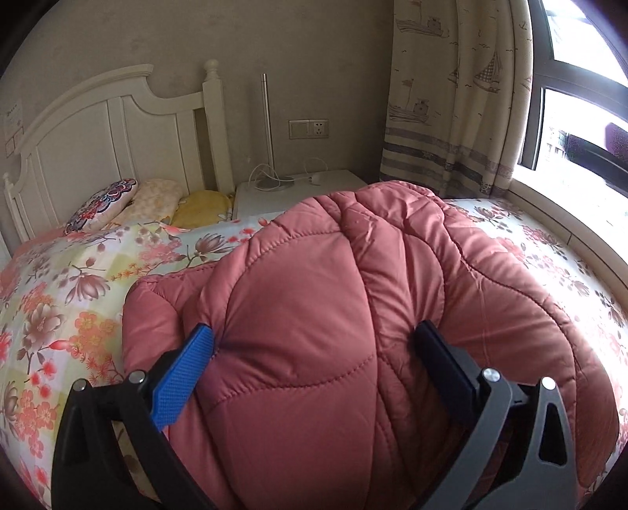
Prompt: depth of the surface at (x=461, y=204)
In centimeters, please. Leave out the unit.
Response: 44.0

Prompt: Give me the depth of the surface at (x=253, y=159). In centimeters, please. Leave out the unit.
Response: 95.6

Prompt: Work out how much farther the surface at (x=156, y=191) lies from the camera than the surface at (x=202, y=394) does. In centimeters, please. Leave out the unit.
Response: 67.3

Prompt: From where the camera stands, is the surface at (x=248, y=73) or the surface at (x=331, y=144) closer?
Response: surface at (x=248, y=73)

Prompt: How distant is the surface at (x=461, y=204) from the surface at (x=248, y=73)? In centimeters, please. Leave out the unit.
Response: 90.0

